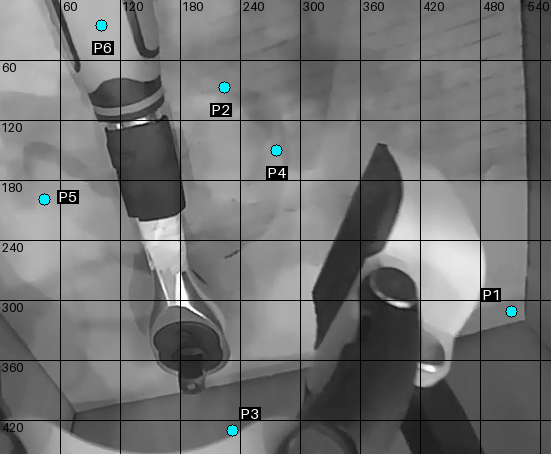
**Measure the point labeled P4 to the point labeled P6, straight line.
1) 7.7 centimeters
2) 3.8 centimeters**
1

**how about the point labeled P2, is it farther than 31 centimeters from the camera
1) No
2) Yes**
1

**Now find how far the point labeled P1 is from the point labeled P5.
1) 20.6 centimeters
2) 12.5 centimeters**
1

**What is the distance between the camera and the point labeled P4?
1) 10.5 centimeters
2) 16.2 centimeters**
2

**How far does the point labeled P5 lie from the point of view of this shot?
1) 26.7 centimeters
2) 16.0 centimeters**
2

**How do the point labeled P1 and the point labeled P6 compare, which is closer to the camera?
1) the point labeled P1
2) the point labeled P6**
2

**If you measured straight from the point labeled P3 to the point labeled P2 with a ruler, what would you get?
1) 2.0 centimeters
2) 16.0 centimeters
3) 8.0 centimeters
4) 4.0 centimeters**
2

